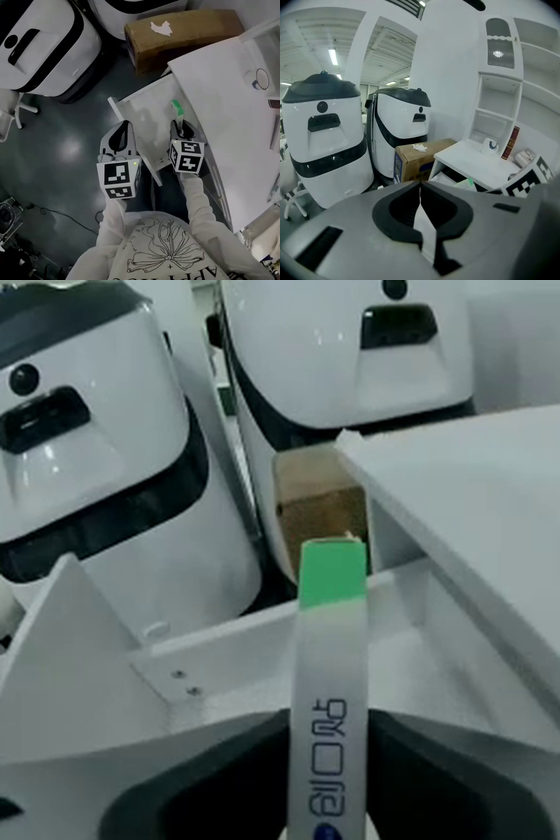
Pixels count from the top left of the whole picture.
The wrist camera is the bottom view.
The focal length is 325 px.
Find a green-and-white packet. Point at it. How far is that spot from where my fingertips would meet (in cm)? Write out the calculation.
Where the fingertips would meet: pixel (311, 702), depth ≈ 10.7 cm
Green-and-white packet: pixel (328, 733), depth ≈ 9.3 cm
Ahead = object depth - fingertip depth = 9.3 - 10.7 = -1.4 cm
Right of the fingertips ≈ 0.6 cm
Down from the fingertips ≈ 0.4 cm
Total distance = sqrt(ahead^2 + right^2 + down^2) = sqrt((-1.4)^2 + 0.6^2 + 0.4^2) = 1.6 cm
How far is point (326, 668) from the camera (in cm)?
9.9
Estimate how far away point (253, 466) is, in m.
0.830
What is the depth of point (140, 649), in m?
0.270
